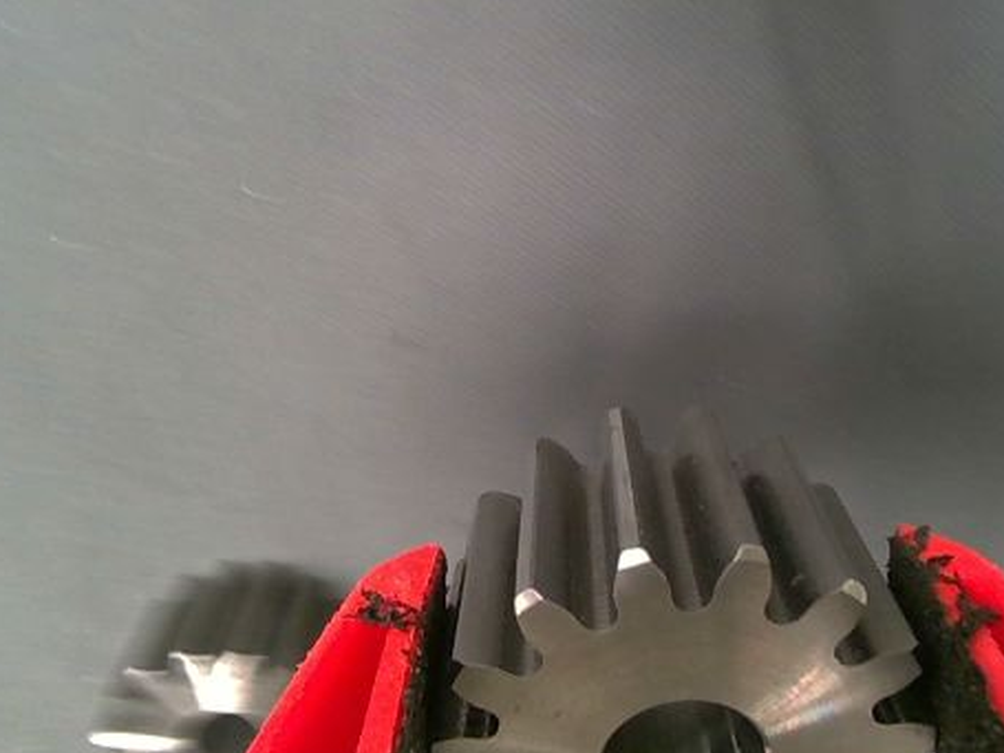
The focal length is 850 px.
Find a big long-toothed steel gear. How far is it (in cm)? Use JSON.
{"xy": [682, 643], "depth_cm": 7.6}
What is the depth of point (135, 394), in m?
0.15
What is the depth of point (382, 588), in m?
0.08
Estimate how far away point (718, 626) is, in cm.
7.6
